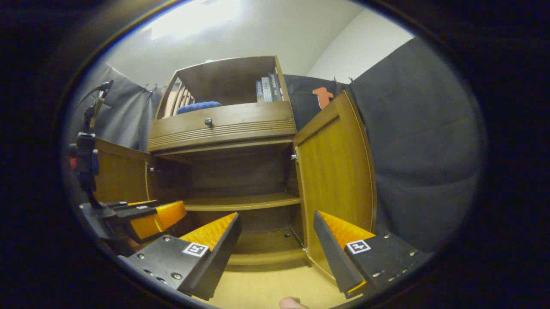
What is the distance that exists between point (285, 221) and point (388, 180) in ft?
2.631

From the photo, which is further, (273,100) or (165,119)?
(273,100)

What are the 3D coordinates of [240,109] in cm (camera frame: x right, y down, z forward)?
(-11.6, -17.3, 43.2)

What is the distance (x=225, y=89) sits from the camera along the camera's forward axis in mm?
783

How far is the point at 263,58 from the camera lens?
1.898 feet

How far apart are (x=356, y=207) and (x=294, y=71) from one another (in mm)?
2725

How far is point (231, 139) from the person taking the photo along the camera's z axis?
402mm

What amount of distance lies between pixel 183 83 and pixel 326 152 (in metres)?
0.886

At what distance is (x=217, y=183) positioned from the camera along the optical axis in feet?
2.442

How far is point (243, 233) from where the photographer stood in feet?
2.316

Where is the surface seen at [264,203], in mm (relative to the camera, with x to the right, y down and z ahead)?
(-36, 190, 443)

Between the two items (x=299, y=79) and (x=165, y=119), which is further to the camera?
(x=299, y=79)

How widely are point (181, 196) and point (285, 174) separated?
0.569m

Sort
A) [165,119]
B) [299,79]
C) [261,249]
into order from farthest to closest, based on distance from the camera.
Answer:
1. [299,79]
2. [261,249]
3. [165,119]

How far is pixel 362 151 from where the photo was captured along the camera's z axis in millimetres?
161

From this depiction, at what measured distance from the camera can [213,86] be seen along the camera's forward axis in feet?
2.360

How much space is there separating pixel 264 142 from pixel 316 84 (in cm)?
94.7

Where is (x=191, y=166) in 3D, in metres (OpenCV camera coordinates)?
(-0.503, 0.082, 0.719)

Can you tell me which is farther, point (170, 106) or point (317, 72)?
point (317, 72)

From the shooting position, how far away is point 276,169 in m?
0.800

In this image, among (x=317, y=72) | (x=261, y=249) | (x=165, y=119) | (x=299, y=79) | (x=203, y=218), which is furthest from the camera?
(x=317, y=72)

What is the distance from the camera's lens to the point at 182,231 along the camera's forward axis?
44.5 centimetres

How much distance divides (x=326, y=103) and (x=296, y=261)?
115.5cm
